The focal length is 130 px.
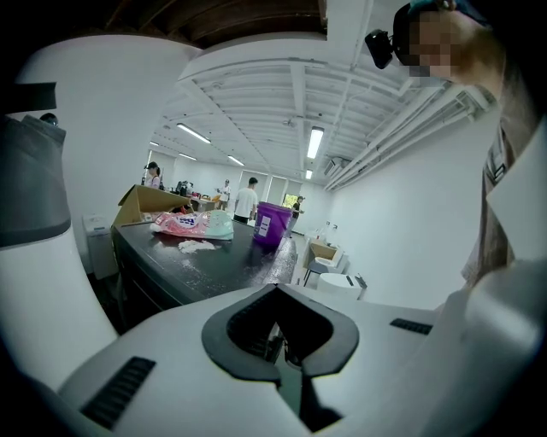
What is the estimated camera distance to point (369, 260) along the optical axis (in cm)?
170.1

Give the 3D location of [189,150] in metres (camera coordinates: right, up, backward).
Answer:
(-3.136, 2.658, -4.024)

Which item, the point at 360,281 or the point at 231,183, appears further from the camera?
the point at 231,183

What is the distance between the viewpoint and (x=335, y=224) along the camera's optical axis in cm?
391.2

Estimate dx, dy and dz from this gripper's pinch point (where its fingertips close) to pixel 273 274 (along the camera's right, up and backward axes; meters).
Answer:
(-0.007, -0.084, -0.207)

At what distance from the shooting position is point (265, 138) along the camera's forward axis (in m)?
3.08

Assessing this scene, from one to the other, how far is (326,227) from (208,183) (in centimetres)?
463.7

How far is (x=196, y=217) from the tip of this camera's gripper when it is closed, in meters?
0.41

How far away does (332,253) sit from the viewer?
2.68m

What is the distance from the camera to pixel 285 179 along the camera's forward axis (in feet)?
14.70

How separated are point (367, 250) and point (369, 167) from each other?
1.69m

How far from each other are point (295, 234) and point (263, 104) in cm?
414.7

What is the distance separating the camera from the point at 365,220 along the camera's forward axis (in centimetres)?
218.3

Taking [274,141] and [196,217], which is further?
[274,141]

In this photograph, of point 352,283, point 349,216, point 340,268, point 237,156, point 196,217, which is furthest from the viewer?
point 237,156

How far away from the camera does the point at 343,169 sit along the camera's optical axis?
2.86 metres

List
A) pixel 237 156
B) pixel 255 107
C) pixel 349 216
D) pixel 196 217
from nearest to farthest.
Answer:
pixel 196 217 → pixel 255 107 → pixel 349 216 → pixel 237 156

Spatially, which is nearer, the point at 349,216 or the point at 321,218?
the point at 349,216

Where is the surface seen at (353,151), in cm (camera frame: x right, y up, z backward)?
(178.3, 154.4, -239.1)

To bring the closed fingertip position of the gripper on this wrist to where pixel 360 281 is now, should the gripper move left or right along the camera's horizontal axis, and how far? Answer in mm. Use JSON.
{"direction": "right", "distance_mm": 1328}

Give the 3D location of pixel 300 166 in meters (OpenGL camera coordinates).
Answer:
(0.882, 1.734, -3.901)

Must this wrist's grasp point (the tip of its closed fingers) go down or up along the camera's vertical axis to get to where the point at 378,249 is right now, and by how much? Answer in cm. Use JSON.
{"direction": "down", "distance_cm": 36.9}

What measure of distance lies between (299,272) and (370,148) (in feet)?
8.49

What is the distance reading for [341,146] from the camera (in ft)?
7.83

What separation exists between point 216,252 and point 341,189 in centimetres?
484.6

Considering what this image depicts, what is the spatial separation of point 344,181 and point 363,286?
329.5 centimetres

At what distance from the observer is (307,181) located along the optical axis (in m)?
4.46
